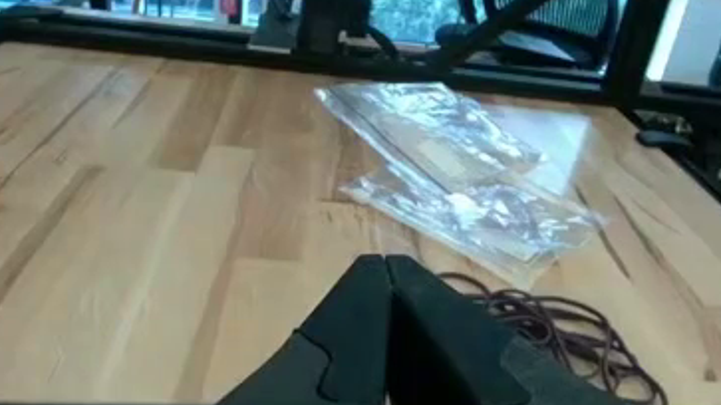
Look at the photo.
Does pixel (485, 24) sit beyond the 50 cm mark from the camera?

Yes

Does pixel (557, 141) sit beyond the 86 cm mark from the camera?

No

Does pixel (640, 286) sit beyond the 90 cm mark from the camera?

No

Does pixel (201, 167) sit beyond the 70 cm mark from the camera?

No

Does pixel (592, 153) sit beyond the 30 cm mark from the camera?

Yes

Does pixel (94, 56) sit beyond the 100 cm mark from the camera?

No

